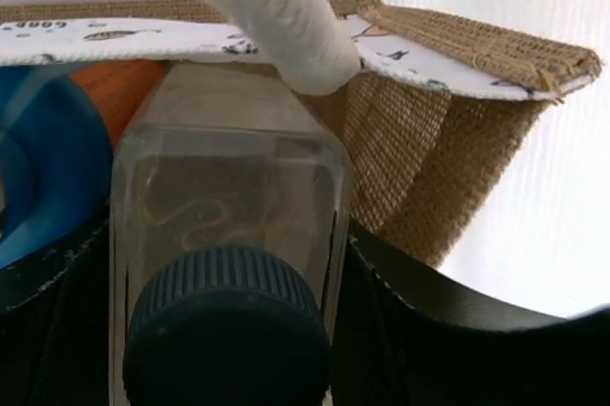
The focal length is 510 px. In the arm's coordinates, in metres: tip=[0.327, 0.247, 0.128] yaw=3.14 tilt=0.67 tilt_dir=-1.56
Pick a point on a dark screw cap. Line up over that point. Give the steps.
Dark screw cap: at (226, 333)
Spot straight below the gripper: (221, 198)
Gap right in the image ≈ 0.003 m
Gap up in the image ≈ 0.001 m
Image right, in the arm's axes = (cos(yaw), sin(yaw)) = (cos(3.14), sin(3.14)) = (-1.000, 0.002)
Image up, in the arm's axes = (-sin(yaw), cos(yaw)) = (-0.002, -1.000)
Move = gap right * image right + gap up * image up = 0.003 * (-1.000, 0.002) + 0.001 * (-0.002, -1.000) = (-0.003, -0.001) m
New position = tip + move = (0.327, 0.247) + (-0.003, -0.001) = (0.324, 0.246) m
Distance to move = sqrt((-0.003)^2 + (-0.001)^2) = 0.003 m
Lined up before the move (within 0.02 m)? 0.003 < 0.02, so yes
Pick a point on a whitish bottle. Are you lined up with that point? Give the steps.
Whitish bottle: at (226, 203)
Spot straight below the gripper: (221, 198)
Gap right in the image ≈ 0.002 m
Gap up in the image ≈ 0.015 m
Image right, in the arm's axes = (cos(yaw), sin(yaw)) = (cos(3.14), sin(3.14)) = (-1.000, 0.002)
Image up, in the arm's axes = (-sin(yaw), cos(yaw)) = (-0.002, -1.000)
Move = gap right * image right + gap up * image up = 0.002 * (-1.000, 0.002) + 0.015 * (-0.002, -1.000) = (-0.002, -0.015) m
New position = tip + move = (0.327, 0.247) + (-0.002, -0.015) = (0.325, 0.232) m
Distance to move = sqrt((-0.002)^2 + (-0.015)^2) = 0.015 m
Lined up (within 0.02 m)? 0.015 < 0.02, so yes
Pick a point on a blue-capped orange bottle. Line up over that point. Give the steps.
Blue-capped orange bottle: at (14, 151)
Spot straight below the gripper: (221, 198)
Gap right in the image ≈ -0.043 m
Gap up in the image ≈ 0.022 m
Image right, in the arm's axes = (cos(yaw), sin(yaw)) = (cos(3.14), sin(3.14)) = (-1.000, 0.002)
Image up, in the arm's axes = (-sin(yaw), cos(yaw)) = (-0.002, -1.000)
Move = gap right * image right + gap up * image up = -0.043 * (-1.000, 0.002) + 0.022 * (-0.002, -1.000) = (0.043, -0.022) m
New position = tip + move = (0.327, 0.247) + (0.043, -0.022) = (0.370, 0.225) m
Distance to move = sqrt(0.043^2 + (-0.022)^2) = 0.048 m
Lined up before the move (within 0.02 m)? 0.048 >= 0.02, so no
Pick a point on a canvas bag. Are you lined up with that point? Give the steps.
Canvas bag: at (442, 164)
Spot straight below the gripper: (221, 198)
Gap right in the image ≈ 0.051 m
Gap up in the image ≈ 0.019 m
Image right, in the arm's axes = (cos(yaw), sin(yaw)) = (cos(3.14), sin(3.14)) = (-1.000, 0.002)
Image up, in the arm's axes = (-sin(yaw), cos(yaw)) = (-0.002, -1.000)
Move = gap right * image right + gap up * image up = 0.051 * (-1.000, 0.002) + 0.019 * (-0.002, -1.000) = (-0.051, -0.019) m
New position = tip + move = (0.327, 0.247) + (-0.051, -0.019) = (0.276, 0.228) m
Distance to move = sqrt((-0.051)^2 + (-0.019)^2) = 0.054 m
Lined up (within 0.02 m)? 0.054 >= 0.02, so no
